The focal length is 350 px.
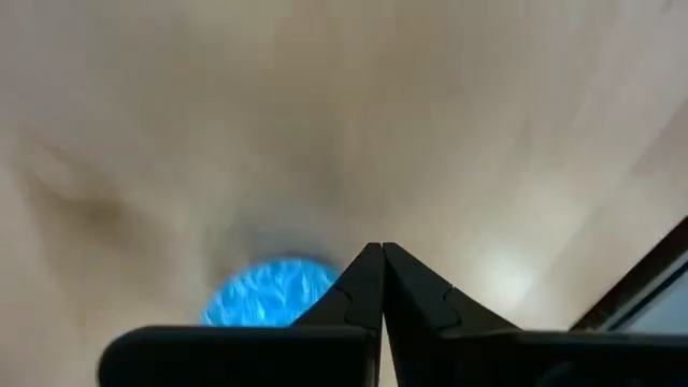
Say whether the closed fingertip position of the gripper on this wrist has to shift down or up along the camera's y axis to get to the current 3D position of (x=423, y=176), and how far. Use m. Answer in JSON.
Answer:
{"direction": "up", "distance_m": 0.025}

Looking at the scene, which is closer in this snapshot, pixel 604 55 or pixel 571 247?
pixel 604 55

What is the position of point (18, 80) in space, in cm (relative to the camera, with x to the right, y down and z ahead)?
(-7.4, -2.6, 7.7)

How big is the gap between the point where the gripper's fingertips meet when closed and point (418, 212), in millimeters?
21

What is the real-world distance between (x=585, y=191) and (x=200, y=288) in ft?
0.47

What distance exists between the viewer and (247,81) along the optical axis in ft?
0.28

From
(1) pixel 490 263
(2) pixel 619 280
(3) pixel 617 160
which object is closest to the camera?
(3) pixel 617 160

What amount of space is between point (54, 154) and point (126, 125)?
0.02 meters

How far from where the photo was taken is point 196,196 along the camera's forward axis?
0.10 meters

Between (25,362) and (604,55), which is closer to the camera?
(604,55)

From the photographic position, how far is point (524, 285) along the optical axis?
0.496 ft

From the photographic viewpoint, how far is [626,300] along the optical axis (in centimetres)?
17.2

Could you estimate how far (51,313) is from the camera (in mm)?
124

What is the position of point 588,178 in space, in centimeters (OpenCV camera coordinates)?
(8.3, -0.6, 11.8)

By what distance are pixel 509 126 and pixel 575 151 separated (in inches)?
1.09

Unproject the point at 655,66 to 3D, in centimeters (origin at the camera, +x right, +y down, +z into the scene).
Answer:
(8.6, -3.7, 9.6)

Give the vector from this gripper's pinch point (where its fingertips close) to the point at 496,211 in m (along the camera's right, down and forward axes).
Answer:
(0.042, -0.014, 0.012)

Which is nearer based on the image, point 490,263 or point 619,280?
point 490,263

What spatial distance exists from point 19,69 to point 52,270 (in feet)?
0.22

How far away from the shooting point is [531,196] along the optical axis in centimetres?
12.0

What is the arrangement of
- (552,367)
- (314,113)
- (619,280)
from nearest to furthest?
(552,367), (314,113), (619,280)

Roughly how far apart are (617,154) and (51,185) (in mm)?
171

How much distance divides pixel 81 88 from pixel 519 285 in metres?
0.17

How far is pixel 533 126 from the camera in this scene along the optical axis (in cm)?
10.2

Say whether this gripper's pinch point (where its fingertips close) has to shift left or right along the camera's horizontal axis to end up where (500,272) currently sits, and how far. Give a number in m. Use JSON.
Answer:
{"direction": "right", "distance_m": 0.053}

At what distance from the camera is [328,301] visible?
67 mm

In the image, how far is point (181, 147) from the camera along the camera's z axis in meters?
0.09
